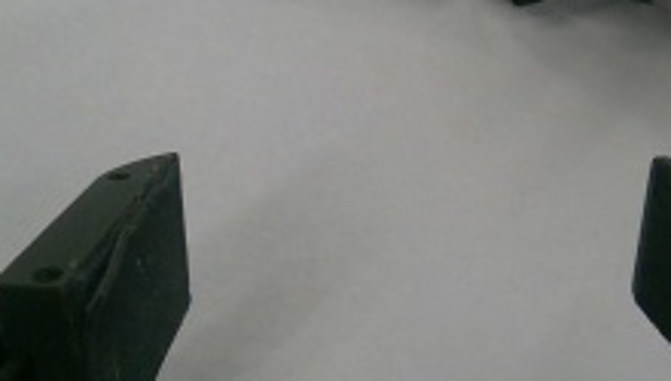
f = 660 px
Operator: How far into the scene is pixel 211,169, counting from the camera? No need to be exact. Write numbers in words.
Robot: seventeen centimetres
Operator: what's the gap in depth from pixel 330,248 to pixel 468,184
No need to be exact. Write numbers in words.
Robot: three centimetres
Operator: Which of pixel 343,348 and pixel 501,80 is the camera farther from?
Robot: pixel 501,80
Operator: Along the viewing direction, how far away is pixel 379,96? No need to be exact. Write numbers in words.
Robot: twenty centimetres
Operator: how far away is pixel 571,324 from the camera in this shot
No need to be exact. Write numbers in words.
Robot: eighteen centimetres
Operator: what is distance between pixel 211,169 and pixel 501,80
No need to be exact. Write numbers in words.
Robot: eleven centimetres
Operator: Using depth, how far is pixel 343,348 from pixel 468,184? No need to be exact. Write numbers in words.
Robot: seven centimetres
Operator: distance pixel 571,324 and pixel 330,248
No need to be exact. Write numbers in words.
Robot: seven centimetres
